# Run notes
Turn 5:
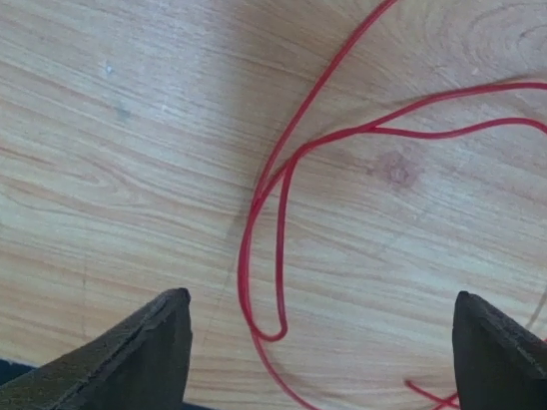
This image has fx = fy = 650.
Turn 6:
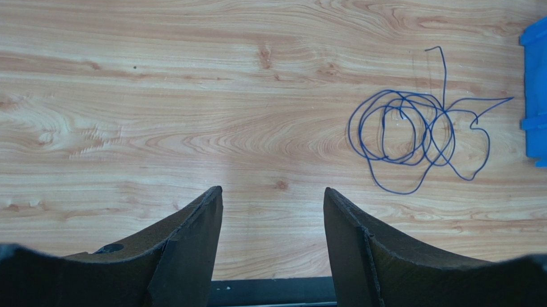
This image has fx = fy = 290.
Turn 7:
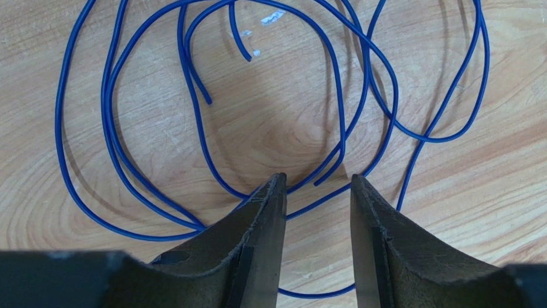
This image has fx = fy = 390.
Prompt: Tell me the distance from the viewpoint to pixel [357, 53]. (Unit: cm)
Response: 14.2

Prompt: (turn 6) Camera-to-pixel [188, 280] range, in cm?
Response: 9.0

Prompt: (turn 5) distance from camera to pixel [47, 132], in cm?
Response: 21.2

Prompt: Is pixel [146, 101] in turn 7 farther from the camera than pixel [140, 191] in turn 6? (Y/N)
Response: N.

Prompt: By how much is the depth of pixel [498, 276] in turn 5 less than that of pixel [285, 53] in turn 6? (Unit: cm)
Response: 16.8

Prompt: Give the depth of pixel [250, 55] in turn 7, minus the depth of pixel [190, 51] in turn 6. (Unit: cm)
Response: -23.5

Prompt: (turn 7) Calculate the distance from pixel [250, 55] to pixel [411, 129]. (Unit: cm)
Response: 7.0

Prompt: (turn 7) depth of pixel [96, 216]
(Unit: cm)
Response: 14.7

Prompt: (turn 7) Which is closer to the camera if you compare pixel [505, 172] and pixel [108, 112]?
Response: pixel [108, 112]

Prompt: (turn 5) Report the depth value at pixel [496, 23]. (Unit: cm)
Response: 19.0

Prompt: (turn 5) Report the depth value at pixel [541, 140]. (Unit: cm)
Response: 20.4

